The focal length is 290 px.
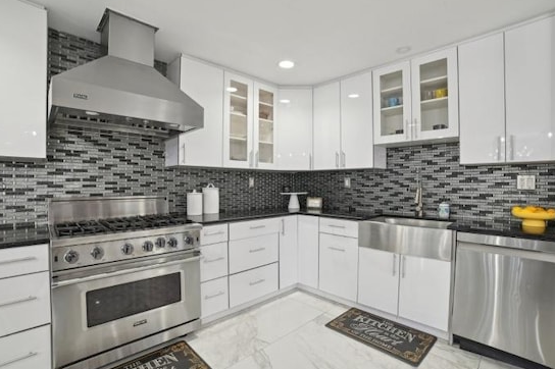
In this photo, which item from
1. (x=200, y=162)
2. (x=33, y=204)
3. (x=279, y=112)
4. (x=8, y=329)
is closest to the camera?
(x=8, y=329)

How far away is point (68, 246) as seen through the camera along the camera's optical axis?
1.76 metres

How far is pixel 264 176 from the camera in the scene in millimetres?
3697

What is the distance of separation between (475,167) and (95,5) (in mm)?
3258

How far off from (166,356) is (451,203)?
8.96 feet

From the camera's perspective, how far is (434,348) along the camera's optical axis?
2113 millimetres

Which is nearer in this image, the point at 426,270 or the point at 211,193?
the point at 426,270

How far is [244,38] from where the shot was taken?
2.37 metres

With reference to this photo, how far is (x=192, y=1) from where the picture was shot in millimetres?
1897

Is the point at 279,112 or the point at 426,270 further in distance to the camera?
the point at 279,112

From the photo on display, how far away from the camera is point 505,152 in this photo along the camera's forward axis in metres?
2.18

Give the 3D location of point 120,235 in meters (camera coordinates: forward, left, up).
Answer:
(1.93, 1.04, -0.34)

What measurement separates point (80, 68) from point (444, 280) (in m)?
2.98

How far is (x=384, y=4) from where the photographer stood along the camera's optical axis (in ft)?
6.29

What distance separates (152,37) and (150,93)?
1.66 ft

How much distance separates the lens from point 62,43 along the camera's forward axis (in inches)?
90.2

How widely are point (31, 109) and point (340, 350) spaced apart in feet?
8.85

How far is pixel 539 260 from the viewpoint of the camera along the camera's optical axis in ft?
5.93

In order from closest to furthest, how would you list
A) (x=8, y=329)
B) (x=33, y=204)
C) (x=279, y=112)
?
(x=8, y=329), (x=33, y=204), (x=279, y=112)

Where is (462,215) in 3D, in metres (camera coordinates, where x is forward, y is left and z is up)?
(2.66, -1.73, -0.29)

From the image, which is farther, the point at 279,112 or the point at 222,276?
the point at 279,112

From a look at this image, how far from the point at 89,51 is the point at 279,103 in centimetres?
190

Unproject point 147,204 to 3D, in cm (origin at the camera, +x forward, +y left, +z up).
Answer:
(266, 119, -18)
